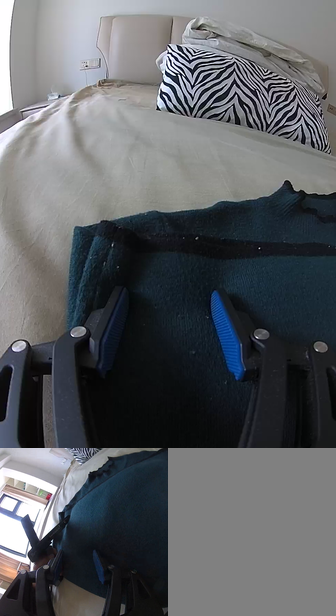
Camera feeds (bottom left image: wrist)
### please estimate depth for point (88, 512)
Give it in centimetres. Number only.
18

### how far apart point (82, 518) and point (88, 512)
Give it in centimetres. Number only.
2

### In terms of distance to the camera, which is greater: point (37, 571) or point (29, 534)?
point (29, 534)

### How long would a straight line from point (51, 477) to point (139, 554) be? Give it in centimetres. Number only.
219

